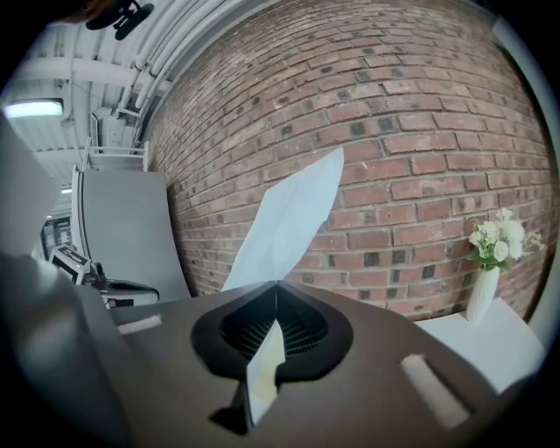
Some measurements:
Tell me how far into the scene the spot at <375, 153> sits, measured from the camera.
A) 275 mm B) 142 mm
A)
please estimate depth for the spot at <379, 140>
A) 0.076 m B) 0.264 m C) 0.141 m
B)
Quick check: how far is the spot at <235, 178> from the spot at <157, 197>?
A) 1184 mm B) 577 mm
B)
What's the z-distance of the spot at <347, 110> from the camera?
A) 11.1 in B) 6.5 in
A)
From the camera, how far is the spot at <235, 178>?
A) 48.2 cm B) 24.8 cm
A)
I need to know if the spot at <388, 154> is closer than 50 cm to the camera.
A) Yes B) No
A)
